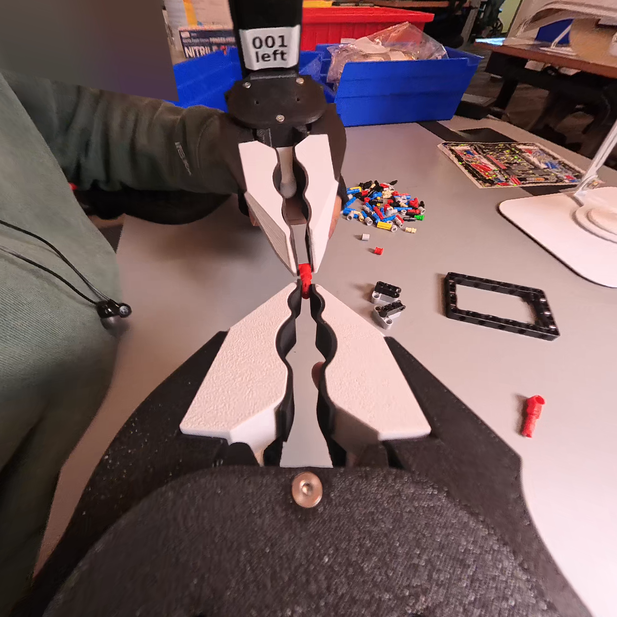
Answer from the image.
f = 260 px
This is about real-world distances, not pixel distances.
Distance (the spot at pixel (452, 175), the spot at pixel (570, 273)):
23.0 cm
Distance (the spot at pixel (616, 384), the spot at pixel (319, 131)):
29.4 cm
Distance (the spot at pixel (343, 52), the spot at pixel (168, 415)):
73.6 cm
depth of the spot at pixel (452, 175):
41.4 cm
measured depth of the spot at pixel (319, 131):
18.8 cm
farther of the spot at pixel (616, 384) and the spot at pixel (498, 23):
the spot at pixel (498, 23)
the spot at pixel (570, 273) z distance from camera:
27.4 cm
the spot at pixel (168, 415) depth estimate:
6.7 cm
